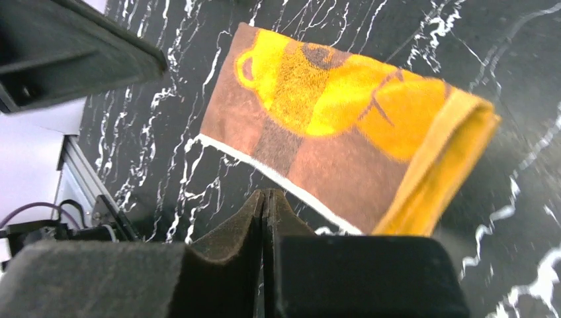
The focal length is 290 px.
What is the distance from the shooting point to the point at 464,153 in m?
0.181

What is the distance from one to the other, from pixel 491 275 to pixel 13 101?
31.1 cm

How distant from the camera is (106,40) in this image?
0.164 metres

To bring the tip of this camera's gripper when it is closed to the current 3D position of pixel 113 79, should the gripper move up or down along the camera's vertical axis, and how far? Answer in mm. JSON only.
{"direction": "up", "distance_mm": 68}

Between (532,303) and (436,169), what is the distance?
0.324 ft

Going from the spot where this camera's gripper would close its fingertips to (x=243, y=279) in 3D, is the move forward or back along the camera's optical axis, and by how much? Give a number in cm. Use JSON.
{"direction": "back", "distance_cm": 10.0}

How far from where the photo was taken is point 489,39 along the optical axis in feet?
0.617

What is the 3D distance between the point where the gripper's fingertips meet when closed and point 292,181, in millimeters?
113

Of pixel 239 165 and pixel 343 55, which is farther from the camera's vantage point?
pixel 239 165

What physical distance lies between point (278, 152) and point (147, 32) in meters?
0.329

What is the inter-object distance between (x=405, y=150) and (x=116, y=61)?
0.194m

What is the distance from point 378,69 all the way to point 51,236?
0.472m

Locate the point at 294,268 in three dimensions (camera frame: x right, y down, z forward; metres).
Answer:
(0.002, 0.012, 0.032)

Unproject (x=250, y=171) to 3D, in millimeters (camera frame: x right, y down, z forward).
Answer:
(-33, 11, 315)

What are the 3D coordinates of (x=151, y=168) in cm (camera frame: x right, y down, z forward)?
(-19.7, 1.0, 43.5)

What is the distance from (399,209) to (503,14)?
14.3 cm

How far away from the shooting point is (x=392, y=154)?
8.05 inches

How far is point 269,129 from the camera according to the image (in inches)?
10.89

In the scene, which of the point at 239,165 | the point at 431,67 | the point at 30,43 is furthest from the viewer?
the point at 239,165

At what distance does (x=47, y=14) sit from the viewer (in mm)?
150

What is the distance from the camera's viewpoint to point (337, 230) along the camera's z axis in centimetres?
25.2

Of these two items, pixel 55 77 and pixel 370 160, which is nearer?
pixel 55 77

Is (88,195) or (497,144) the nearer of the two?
(497,144)

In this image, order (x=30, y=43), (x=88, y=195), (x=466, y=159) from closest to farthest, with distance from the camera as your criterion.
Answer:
(x=30, y=43)
(x=466, y=159)
(x=88, y=195)

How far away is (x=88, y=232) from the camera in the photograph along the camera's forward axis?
45.7cm

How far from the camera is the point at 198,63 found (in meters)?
0.368

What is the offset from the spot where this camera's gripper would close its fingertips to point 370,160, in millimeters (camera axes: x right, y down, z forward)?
(76, -18, 68)
